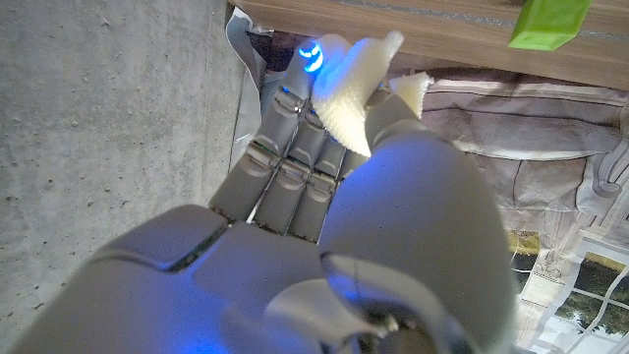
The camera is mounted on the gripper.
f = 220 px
The depth at the point at <559, 134> is 63.1 cm.
As the crow flies, the point at <133, 86> to the point at <246, 133> is 36.7 cm.
Depth-wise, of the point at <134, 172> and the point at <78, 149>, the nearer is the point at <78, 149>.
